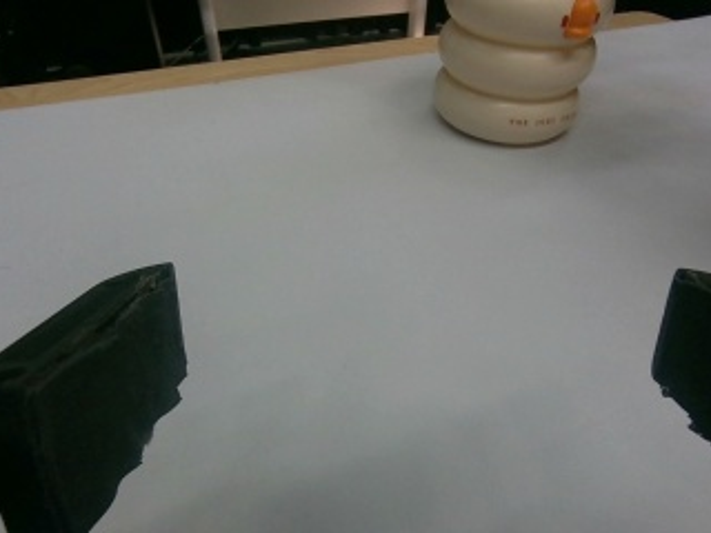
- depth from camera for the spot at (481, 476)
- 6.3 inches.
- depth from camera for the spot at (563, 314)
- 8.4 inches.
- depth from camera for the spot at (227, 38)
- 74.6 inches.
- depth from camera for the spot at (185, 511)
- 6.0 inches.
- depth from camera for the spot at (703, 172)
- 11.9 inches.
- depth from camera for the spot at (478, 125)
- 12.4 inches.
